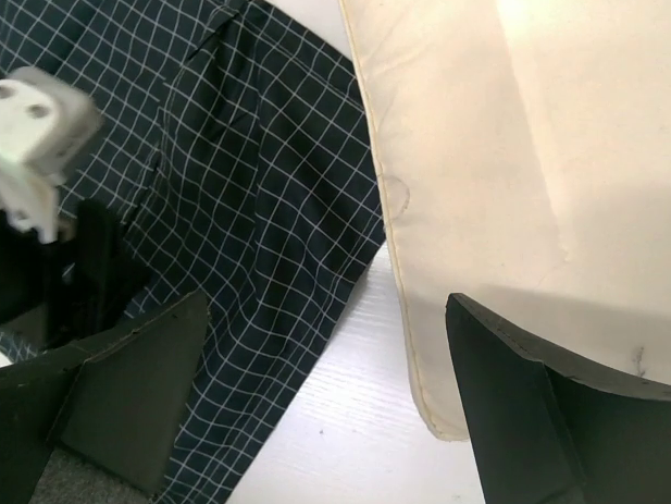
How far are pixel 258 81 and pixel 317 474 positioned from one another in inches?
11.03

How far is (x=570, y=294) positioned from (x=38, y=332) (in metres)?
0.280

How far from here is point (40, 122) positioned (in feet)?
0.613

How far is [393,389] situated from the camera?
0.943ft

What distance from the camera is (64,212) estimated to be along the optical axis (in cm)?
35.4

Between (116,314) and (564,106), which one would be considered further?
(116,314)

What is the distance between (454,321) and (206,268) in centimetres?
22.9

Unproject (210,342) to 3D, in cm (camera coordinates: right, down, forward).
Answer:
(-9.4, 6.8, 32.4)

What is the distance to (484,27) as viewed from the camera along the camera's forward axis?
0.605 ft

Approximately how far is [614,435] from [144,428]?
0.323ft

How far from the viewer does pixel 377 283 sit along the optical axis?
0.286 metres

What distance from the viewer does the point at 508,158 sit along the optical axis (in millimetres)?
185

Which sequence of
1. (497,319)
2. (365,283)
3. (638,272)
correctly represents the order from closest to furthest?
(497,319), (638,272), (365,283)

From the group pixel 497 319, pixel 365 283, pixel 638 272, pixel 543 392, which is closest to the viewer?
pixel 543 392

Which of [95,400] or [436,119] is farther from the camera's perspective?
[436,119]

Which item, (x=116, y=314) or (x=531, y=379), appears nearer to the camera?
(x=531, y=379)

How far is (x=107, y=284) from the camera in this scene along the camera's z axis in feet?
0.870

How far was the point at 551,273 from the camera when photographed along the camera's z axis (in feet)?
0.590

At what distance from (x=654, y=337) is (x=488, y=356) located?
109 millimetres

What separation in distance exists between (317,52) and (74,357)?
0.808 feet

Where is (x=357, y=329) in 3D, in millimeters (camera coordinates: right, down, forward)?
(15, 53, 293)

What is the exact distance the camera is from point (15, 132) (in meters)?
0.183

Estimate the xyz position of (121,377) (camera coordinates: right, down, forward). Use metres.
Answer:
(-0.047, 0.027, 0.093)
